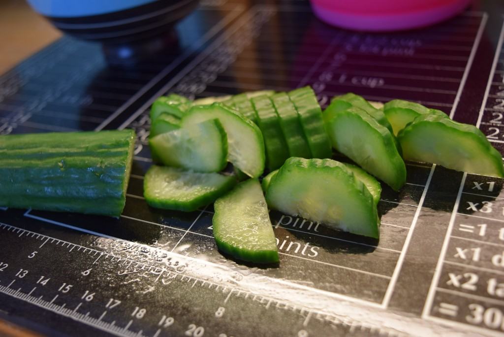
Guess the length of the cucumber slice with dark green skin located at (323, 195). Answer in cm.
I'd put the cucumber slice with dark green skin located at (323, 195) at 4 cm.
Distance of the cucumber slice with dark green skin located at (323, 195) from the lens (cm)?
It's roughly 29 cm from the lens.
